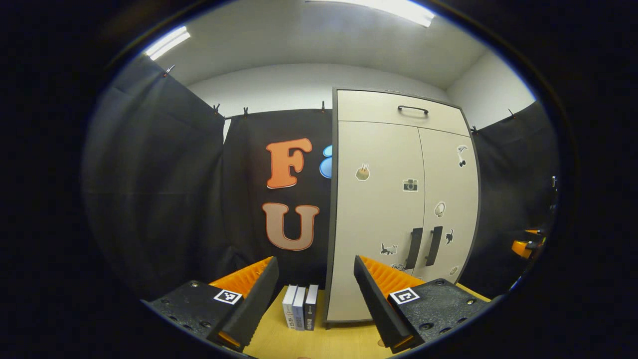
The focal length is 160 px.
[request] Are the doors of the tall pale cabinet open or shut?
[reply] The cabinet doors are shut.
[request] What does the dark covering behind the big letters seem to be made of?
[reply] Black fabric.
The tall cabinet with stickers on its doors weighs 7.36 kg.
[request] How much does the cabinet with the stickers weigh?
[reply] 7.36 kg
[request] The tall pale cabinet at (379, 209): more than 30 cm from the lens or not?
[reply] yes
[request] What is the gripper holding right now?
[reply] The gripper isn't holding anything; its jaws are apart and empty.
